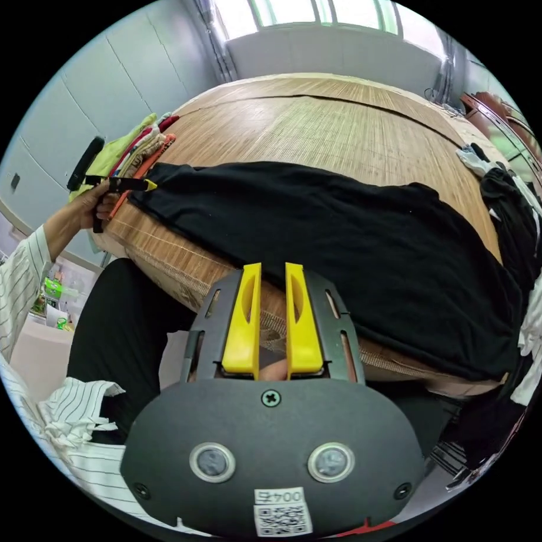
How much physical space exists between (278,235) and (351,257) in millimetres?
113

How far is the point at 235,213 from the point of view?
11.07 inches

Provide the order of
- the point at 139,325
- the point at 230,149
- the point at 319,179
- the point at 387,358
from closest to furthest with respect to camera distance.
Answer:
the point at 387,358
the point at 319,179
the point at 139,325
the point at 230,149

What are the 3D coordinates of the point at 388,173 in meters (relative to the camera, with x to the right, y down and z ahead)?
(0.261, -0.221, 0.273)

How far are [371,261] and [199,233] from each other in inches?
11.39

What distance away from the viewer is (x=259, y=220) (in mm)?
265

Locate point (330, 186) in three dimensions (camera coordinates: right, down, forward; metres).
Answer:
(0.103, -0.147, 0.253)

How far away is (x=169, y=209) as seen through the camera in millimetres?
335

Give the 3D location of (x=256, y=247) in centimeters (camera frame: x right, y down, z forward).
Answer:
(-2.2, -3.6, 25.0)

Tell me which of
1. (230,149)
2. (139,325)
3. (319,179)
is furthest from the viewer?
(230,149)

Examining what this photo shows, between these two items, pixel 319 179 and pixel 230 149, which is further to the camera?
pixel 230 149

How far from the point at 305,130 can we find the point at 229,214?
0.368 metres

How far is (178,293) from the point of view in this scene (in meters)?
0.320

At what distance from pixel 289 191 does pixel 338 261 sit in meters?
0.147

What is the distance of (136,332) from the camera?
0.997 feet

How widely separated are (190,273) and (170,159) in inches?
21.05

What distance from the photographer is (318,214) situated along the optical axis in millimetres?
244

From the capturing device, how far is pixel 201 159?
41.5cm

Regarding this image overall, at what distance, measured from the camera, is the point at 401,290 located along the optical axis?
0.601 ft

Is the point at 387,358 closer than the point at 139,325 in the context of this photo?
Yes

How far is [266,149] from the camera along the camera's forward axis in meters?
0.364

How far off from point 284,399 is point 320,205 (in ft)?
0.864
